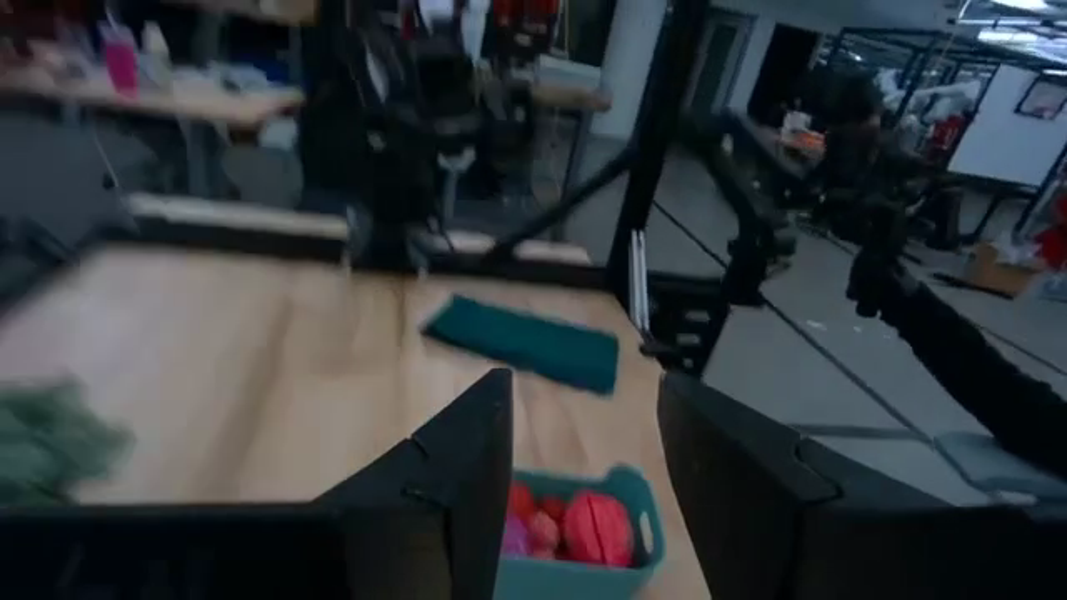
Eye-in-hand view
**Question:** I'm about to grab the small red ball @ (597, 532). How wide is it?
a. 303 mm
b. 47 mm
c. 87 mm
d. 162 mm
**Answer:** b

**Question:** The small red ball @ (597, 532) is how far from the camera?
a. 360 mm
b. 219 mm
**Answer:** a

